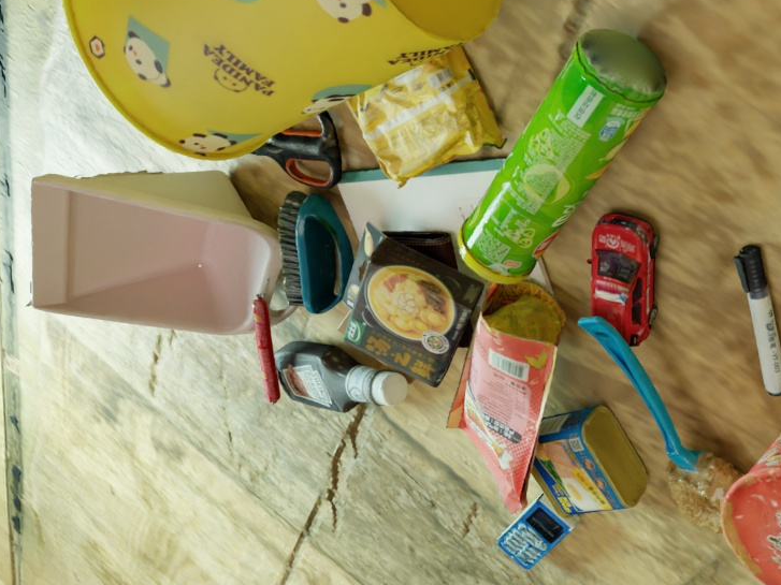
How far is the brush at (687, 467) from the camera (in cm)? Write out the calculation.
Edge pixels: (577, 322), (724, 493)
Real span across the line of sight: about 19.0 cm
Span in pixels = sqrt((724 - 577)^2 + (493 - 322)^2) = 225 px
Focal length: about 990 px
Depth = focal length * real span / span in pixels = 990 * 19.0 / 225 = 83.6 cm
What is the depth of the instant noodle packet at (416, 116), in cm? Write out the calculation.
Edge pixels: (368, 148), (485, 93)
Real span across the line of sight: about 10.9 cm
Span in pixels = sqrt((485 - 368)^2 + (148 - 93)^2) = 129 px
Depth = focal length * real span / span in pixels = 990 * 10.9 / 129 = 83.7 cm
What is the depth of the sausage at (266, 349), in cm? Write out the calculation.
Edge pixels: (257, 295), (273, 403)
Real span across the line of sight: about 12.3 cm
Span in pixels = sqrt((273 - 257)^2 + (403 - 295)^2) = 109 px
Depth = focal length * real span / span in pixels = 990 * 12.3 / 109 = 111.7 cm
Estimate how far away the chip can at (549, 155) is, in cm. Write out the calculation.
Edge pixels: (639, 40), (481, 277)
Real span across the line of sight: about 21.7 cm
Span in pixels = sqrt((639 - 481)^2 + (277 - 40)^2) = 285 px
Depth = focal length * real span / span in pixels = 990 * 21.7 / 285 = 75.4 cm
